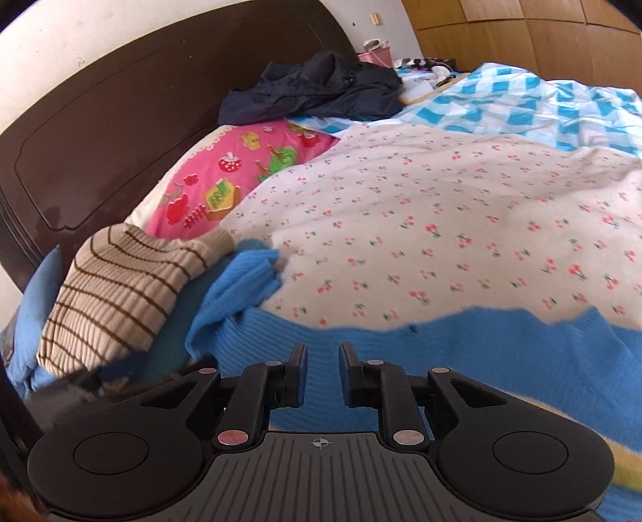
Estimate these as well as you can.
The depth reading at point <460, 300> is 0.231m.
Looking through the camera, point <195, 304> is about 0.319m away.
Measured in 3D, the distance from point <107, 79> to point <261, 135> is 0.554m.
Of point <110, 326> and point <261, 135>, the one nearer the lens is point <110, 326>.
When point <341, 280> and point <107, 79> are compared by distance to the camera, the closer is point <341, 280>.
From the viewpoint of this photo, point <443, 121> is 0.528m away.
